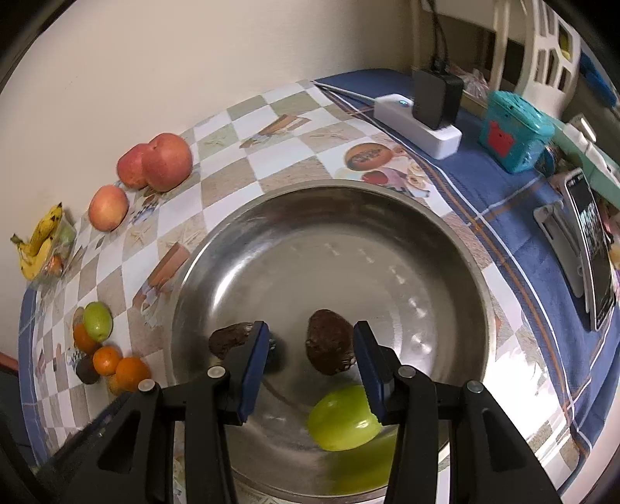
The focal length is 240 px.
is the camera less than 20 centimetres away from the spot at column 398, row 79
(yes/no)
No
Say the depth of the spot at column 171, row 383. (Unit: cm) Tell me briefly.
Looking through the camera, the spot at column 171, row 383 is about 13.7 centimetres away.
Along the viewing direction, how far away is the spot at column 388, row 126? (Unit: cm) Tell me briefly.
The spot at column 388, row 126 appears at a camera distance of 25.6 centimetres.
Could you check if the spot at column 390, row 441 is closer to the camera than 7 centimetres? (yes/no)
No
What's the camera depth reading for the spot at column 322, row 370? (Unit: cm) Tell me briefly.
In this image, the depth of the spot at column 322, row 370 is roughly 13.9 centimetres.
